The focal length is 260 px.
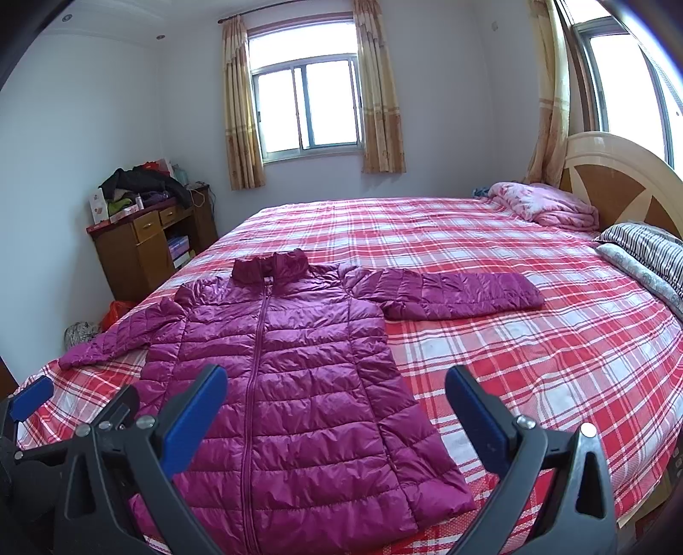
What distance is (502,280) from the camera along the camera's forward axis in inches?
18.64

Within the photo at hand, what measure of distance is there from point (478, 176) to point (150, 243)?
2884 mm

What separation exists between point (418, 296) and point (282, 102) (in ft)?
8.084

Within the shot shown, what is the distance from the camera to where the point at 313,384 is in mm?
322

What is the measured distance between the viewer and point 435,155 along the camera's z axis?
2052 millimetres

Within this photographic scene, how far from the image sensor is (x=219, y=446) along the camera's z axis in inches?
10.05

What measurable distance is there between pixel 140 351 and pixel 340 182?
224.2 cm

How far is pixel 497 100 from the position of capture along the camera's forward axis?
5.198 ft

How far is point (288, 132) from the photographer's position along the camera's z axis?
2175 mm

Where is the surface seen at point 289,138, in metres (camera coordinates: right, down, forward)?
(-0.422, -1.454, 2.201)

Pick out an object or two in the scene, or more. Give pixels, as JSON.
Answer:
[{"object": "headboard", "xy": [619, 171]}]

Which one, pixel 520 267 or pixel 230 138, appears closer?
pixel 520 267

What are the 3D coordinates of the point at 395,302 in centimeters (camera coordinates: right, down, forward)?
(11.1, 2.1, 45.9)

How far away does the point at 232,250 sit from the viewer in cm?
88.9

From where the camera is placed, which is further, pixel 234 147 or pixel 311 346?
pixel 234 147

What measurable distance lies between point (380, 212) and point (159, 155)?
2.483 metres

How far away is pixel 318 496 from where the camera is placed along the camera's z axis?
0.657ft

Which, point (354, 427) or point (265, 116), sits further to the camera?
point (265, 116)
